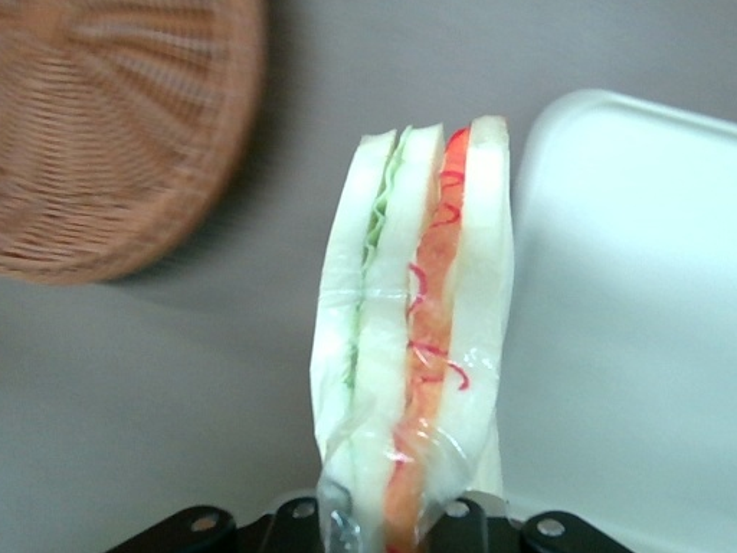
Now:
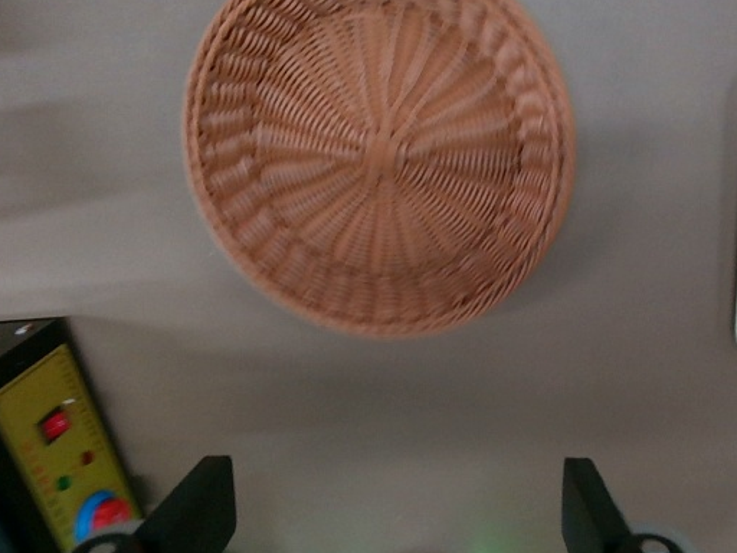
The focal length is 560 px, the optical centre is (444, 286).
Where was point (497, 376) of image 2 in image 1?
[150, 391]
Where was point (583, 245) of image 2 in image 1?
[294, 262]
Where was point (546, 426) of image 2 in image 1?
[195, 484]
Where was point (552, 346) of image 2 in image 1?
[225, 380]
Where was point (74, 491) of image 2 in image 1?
out of view
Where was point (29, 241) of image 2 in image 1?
out of view
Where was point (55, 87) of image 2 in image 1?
out of view
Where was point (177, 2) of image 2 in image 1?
out of view
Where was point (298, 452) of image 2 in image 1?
out of view
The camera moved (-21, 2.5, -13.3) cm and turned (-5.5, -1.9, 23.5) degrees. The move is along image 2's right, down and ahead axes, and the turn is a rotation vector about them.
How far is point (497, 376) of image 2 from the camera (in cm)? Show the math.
In image 1: (150, 391)
Lens distortion: small
With the camera's turn undone = (150, 391) rotated by (5.5, 1.9, -23.5) degrees = (232, 437)
Disparity in x = 232 - 497 = -265 px
Pixels from centre = 232 - 444 = -212 px
Depth = (focal length * move right - pixels from centre * move ahead) / disparity = (560 * (-21) - (-212) * (-13.3)) / (-265) = (-11760 - 2819.6) / (-265) = -14579.6 / (-265) = 55.0 cm
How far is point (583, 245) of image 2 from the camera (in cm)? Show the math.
In image 1: (294, 262)
Lens distortion: small
With the camera's turn undone = (294, 262) rotated by (5.5, 1.9, -23.5) degrees = (305, 268)
Disparity in x = 305 - 583 = -278 px
Pixels from centre = 305 - 444 = -139 px
Depth = (focal length * move right - pixels from centre * move ahead) / disparity = (560 * (-21) - (-139) * (-13.3)) / (-278) = (-11760 - 1848.7) / (-278) = -13608.7 / (-278) = 49.0 cm
